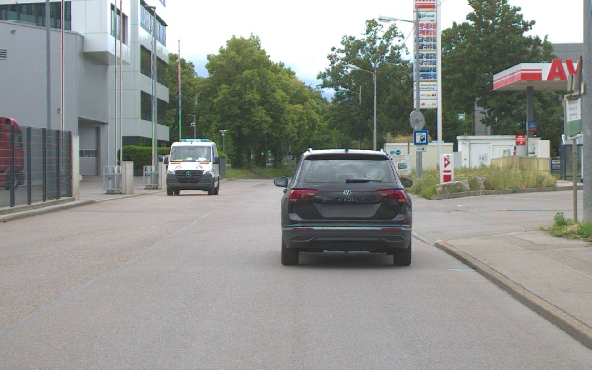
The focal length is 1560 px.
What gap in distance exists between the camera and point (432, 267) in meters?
21.8

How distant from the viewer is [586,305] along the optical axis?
15.4 meters

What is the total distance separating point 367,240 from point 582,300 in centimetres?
492

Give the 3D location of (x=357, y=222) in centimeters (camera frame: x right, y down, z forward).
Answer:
(79, 48, 2025)

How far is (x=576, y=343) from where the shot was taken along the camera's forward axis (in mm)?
13078

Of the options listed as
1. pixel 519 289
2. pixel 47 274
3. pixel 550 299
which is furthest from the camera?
pixel 47 274

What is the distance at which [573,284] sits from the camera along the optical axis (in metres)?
17.9

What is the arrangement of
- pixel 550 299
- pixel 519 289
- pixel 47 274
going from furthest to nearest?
pixel 47 274 > pixel 519 289 > pixel 550 299

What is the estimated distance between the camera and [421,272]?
2090 cm

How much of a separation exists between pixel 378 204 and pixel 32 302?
557 centimetres

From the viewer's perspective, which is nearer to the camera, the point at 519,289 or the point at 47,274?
the point at 519,289

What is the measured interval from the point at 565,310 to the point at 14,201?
24.8m

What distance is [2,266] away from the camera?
71.1ft

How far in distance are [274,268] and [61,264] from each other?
3.13 m

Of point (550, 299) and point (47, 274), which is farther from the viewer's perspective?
point (47, 274)

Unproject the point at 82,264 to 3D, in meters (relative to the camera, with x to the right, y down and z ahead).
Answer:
(-3.03, 1.13, 22.21)

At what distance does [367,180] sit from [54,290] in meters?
4.74

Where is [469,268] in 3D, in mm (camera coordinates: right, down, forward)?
(2396, 1151, 21493)

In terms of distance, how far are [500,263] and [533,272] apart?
6.18 ft

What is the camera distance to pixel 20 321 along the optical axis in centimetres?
1450

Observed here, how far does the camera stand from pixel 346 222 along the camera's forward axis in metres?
20.4

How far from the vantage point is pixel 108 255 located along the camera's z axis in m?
24.4
